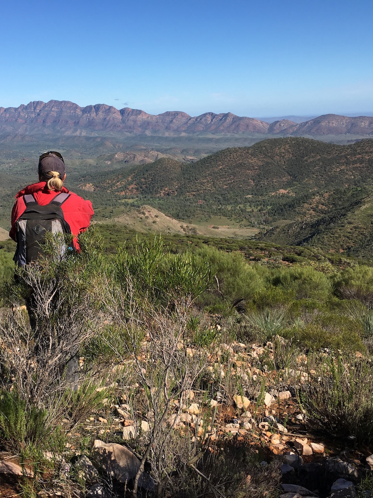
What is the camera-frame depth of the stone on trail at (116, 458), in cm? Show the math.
Opposite edges: (93, 446), (137, 472)
Physical size across the view ≈ 26.1 cm
Apparent size = √((137 − 93)² + (472 − 446)²) = 51 px
Focal length ≈ 370 px
Depth = focal length × physical size / apparent size = 370 × 26.1 / 51 = 189.4 cm
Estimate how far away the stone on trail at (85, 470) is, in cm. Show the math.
Opposite edges: (77, 457), (95, 481)
Physical size across the view ≈ 14.5 cm
Apparent size = √((95 − 77)² + (481 − 457)²) = 30 px
Depth = focal length × physical size / apparent size = 370 × 14.5 / 30 = 178.8 cm
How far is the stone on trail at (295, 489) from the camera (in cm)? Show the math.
Opposite edges: (281, 486), (314, 493)
Physical size across the view ≈ 16.6 cm
Apparent size = √((314 − 281)² + (493 − 486)²) = 34 px
Depth = focal length × physical size / apparent size = 370 × 16.6 / 34 = 180.6 cm
